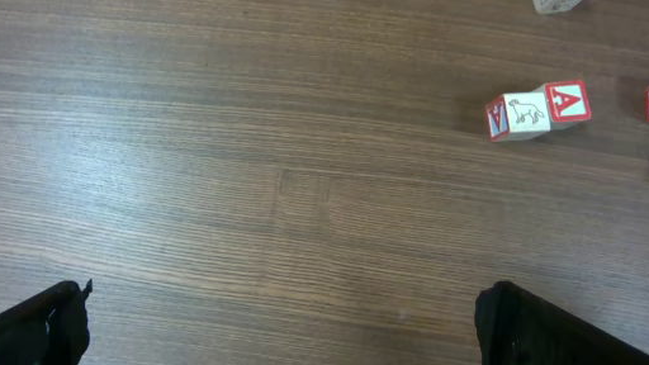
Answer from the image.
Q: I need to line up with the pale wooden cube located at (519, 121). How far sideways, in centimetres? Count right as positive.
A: 16.1
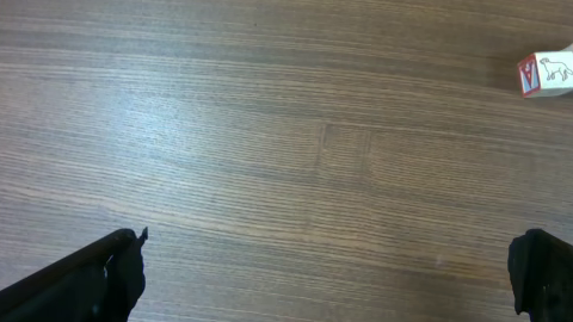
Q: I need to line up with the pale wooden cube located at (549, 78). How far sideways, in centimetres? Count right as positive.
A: 16.1
